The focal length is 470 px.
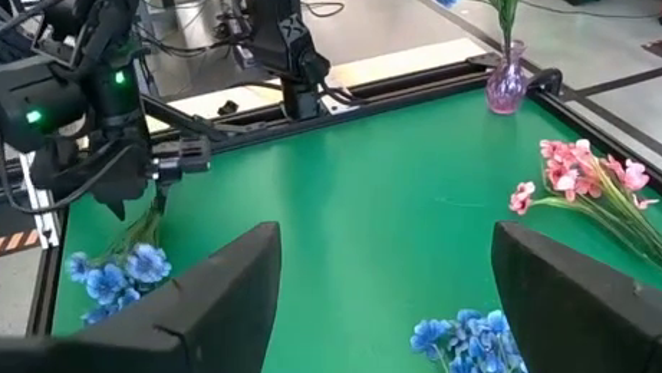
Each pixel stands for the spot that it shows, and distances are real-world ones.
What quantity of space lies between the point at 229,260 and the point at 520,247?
0.185 ft

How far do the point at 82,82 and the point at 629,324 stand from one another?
48.0cm

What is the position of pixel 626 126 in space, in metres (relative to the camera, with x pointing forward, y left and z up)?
(2.021, -1.324, 0.267)

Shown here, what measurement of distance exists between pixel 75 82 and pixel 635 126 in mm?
2257

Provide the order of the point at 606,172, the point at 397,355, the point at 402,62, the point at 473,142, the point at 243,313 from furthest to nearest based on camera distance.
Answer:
the point at 402,62 → the point at 473,142 → the point at 606,172 → the point at 397,355 → the point at 243,313

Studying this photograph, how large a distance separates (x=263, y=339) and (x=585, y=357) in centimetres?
5.6

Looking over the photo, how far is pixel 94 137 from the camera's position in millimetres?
475

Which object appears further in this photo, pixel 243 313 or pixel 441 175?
pixel 441 175

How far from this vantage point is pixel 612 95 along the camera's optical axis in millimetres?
2215

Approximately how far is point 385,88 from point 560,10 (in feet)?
9.357

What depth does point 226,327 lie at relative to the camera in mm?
68

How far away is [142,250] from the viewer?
0.540 metres

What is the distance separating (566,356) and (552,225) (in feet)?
1.715

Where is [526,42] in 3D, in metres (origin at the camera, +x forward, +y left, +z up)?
(2.704, -1.168, 0.864)

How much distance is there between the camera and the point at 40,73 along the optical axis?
414 mm

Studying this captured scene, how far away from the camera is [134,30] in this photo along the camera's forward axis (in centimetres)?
44.1

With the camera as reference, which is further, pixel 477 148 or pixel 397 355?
pixel 477 148

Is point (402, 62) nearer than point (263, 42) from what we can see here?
No

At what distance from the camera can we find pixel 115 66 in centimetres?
43.8

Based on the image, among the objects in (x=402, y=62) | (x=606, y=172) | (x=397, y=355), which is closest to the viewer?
(x=397, y=355)

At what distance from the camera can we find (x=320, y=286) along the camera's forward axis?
51.4 centimetres

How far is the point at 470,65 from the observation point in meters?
0.822

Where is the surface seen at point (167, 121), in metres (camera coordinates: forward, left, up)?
(0.654, 0.229, 0.092)
